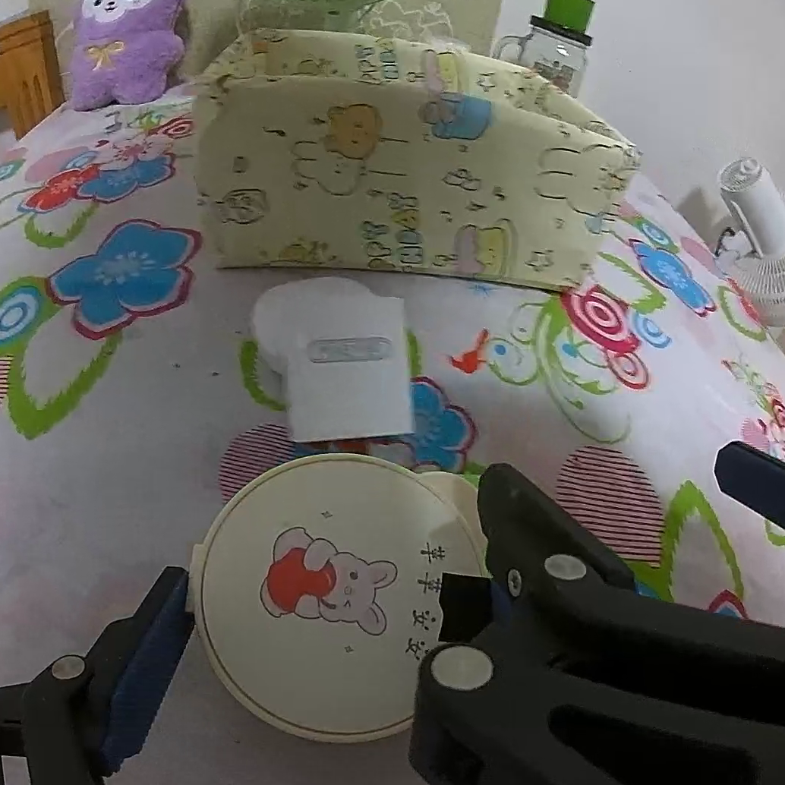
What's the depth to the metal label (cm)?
Close to 14.3 centimetres.
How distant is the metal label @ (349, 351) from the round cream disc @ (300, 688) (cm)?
Roughly 9.8 centimetres in a straight line.
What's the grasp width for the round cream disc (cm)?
Best guess: 6.2 centimetres.
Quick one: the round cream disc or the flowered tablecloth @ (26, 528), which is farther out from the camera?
The more distant is the flowered tablecloth.
